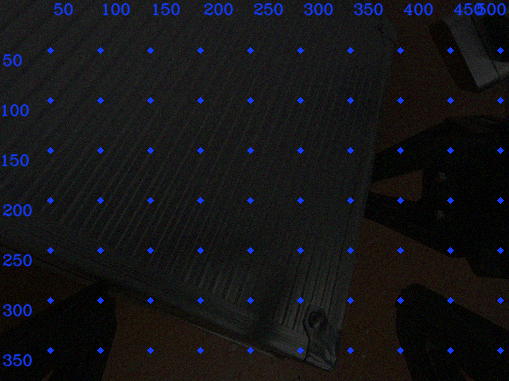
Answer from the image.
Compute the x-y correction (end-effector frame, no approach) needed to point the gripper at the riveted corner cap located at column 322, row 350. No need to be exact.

23 millimetres right / 25 millimetres down

